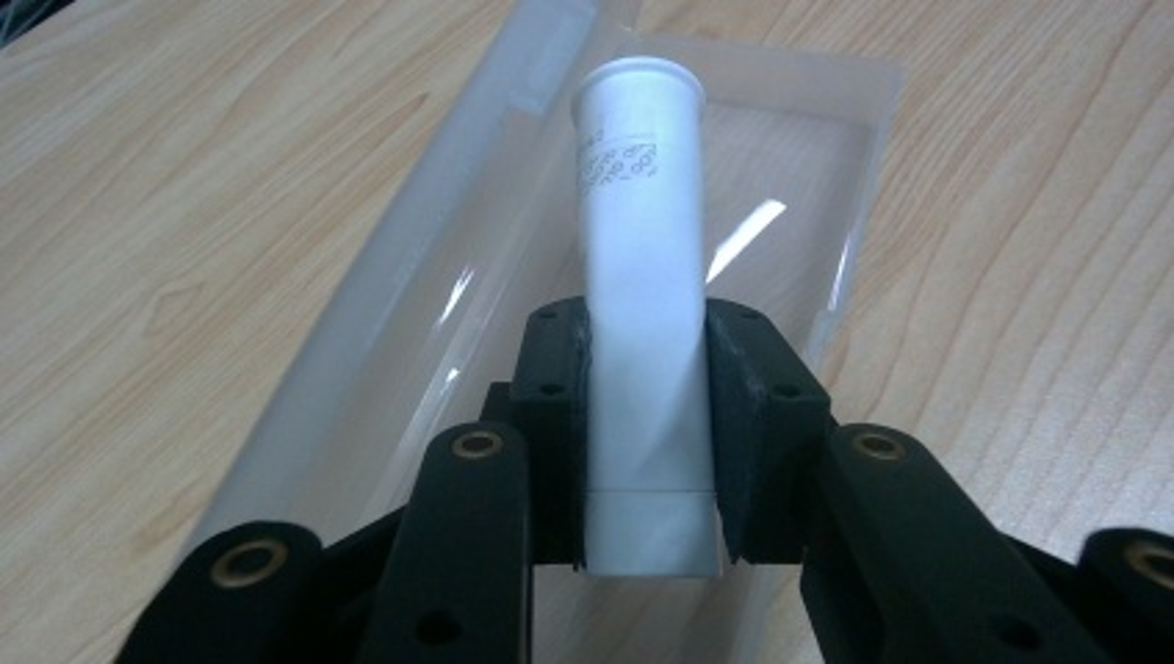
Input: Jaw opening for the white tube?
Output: The breadth of the white tube is about 1.8 cm.
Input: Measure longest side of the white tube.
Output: The maximum extent of the white tube is roughly 8.7 cm.
